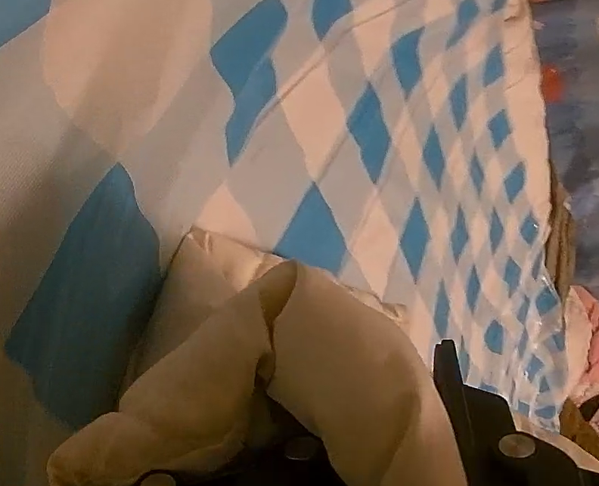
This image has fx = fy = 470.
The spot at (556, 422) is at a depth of 1056 mm.
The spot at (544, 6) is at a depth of 743 mm.
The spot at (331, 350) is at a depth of 83 mm.
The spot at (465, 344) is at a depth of 510 mm.
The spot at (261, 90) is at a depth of 187 mm.
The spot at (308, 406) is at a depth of 81 mm.
